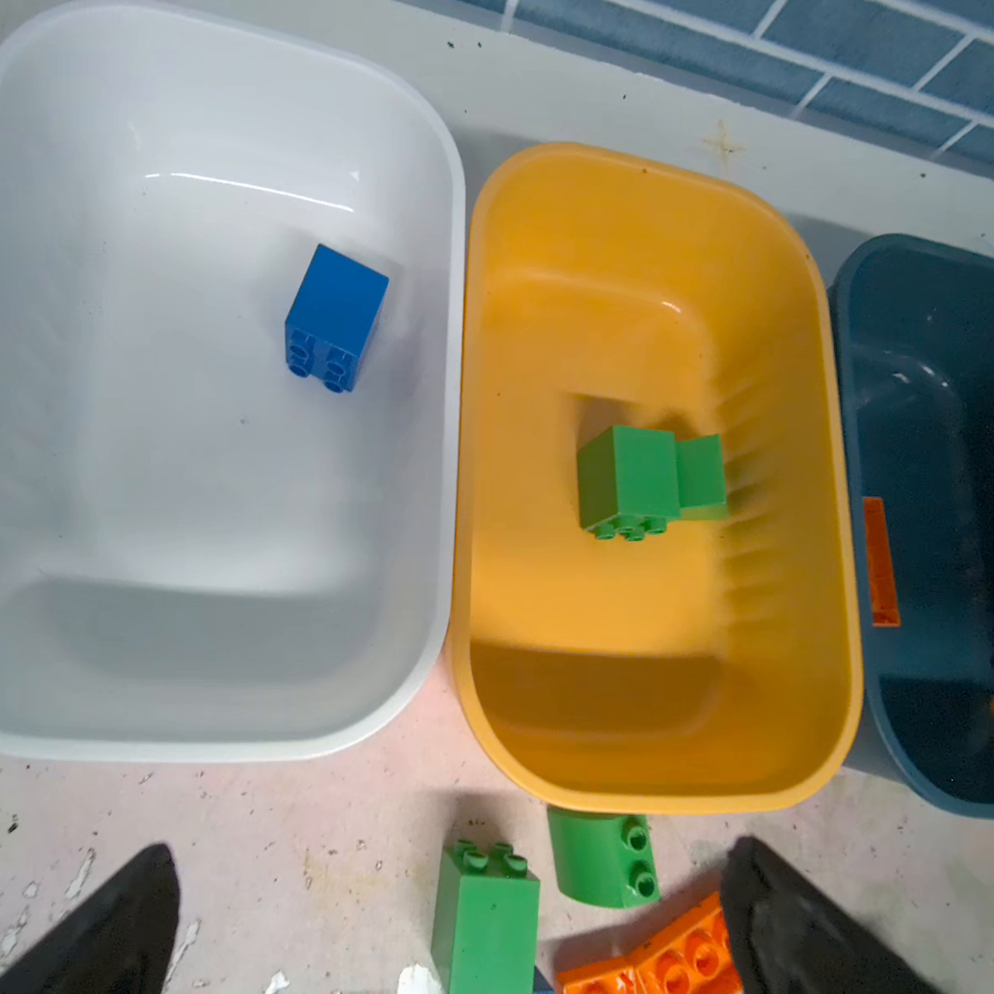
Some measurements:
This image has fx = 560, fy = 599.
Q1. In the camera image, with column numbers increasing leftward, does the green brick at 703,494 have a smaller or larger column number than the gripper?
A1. Smaller.

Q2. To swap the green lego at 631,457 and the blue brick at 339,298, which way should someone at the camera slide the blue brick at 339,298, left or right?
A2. Right.

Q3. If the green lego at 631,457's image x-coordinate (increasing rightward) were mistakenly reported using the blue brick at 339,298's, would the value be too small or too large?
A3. Too small.

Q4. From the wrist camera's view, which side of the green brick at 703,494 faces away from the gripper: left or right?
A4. Right.

